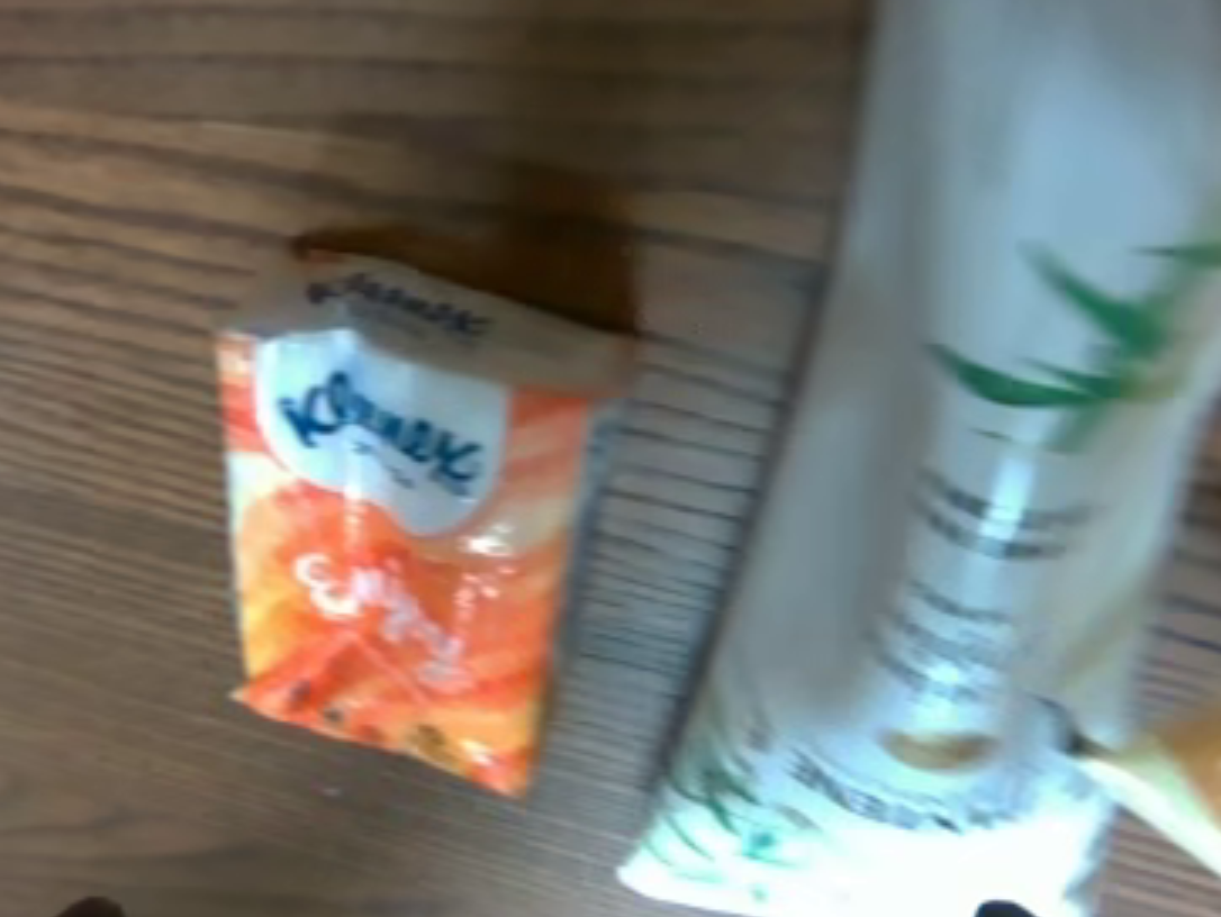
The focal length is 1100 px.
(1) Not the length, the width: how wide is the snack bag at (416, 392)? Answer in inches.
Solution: 2 inches
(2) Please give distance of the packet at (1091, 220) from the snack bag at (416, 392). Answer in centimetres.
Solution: 8 centimetres
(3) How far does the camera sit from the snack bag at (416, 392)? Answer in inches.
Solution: 5 inches
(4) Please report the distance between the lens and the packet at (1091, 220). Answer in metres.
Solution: 0.09 metres
